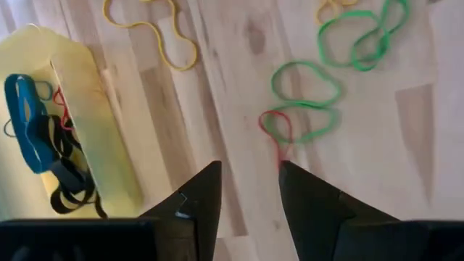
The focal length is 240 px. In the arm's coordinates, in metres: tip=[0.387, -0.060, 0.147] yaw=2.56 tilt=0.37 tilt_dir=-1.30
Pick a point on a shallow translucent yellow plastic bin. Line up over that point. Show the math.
Shallow translucent yellow plastic bin: pixel (40, 54)
Spot straight below the gripper: (283, 134)
Offset right in the image ≈ -0.312 m
Offset up in the image ≈ 0.101 m
Image right, in the arm's axes = (cos(yaw), sin(yaw)) = (cos(2.56), sin(2.56)) = (-0.836, 0.549)
Image up, in the arm's axes = (-sin(yaw), cos(yaw)) = (-0.549, -0.836)
Move = offset right × image right + offset up × image up = -0.312 × (-0.836, 0.549) + 0.101 × (-0.549, -0.836) = (0.205, -0.256) m
Target = tip + move = (0.387, -0.060) + (0.205, -0.256) = (0.592, -0.316) m
Distance to move = √(0.205² + (-0.256)²) = 0.328 m
Already lined up (within 0.02 m)? 0.328 ≥ 0.02, so no
